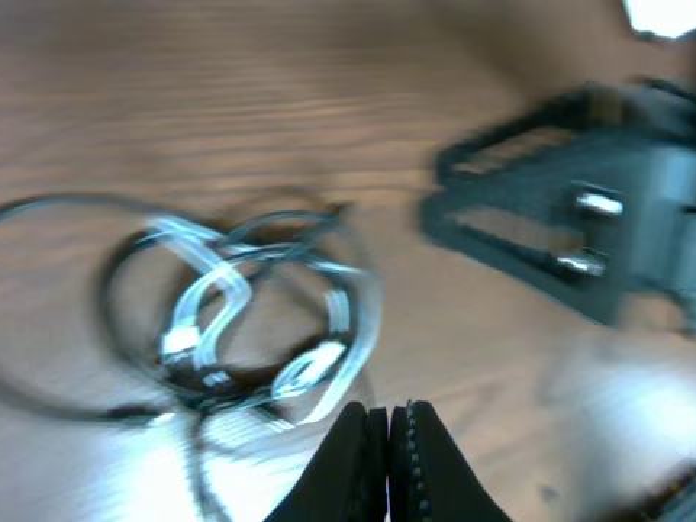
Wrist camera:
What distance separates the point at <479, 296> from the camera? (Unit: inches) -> 16.2
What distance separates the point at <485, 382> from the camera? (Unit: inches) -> 16.2
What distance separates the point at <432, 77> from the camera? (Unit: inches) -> 15.8
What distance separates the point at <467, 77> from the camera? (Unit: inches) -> 16.3
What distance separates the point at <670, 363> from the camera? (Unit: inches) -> 20.3
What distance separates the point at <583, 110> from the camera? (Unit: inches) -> 7.1
